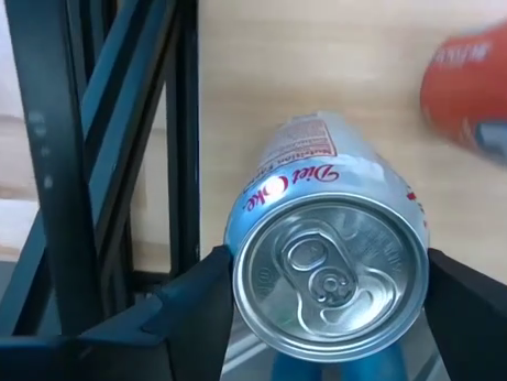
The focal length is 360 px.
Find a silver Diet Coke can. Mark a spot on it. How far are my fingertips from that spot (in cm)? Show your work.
Where the fingertips would meet: pixel (328, 264), depth ≈ 11.0 cm
Silver Diet Coke can: pixel (328, 236), depth ≈ 9.3 cm
Ahead = object depth - fingertip depth = 9.3 - 11.0 = -1.7 cm
Right of the fingertips ≈ -0.2 cm
Down from the fingertips ≈ -1.0 cm
Total distance = √(ahead² + right² + down²) = √((-1.7)² + (-0.2)² + (-1.0)²) = 2.0 cm
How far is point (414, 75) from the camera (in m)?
0.19
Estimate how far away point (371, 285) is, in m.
0.10
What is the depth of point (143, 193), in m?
0.26
